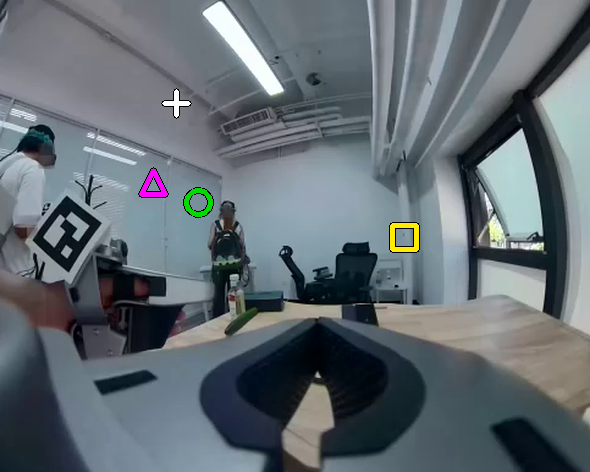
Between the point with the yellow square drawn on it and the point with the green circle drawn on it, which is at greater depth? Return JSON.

{"estimate": "point with the green circle drawn on it"}

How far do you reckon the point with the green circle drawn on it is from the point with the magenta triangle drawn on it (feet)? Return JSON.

{"estimate_ft": 2.5}

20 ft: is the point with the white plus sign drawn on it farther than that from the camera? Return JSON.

{"estimate": false}

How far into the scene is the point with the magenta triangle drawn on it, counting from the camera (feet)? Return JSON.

{"estimate_ft": 6.9}

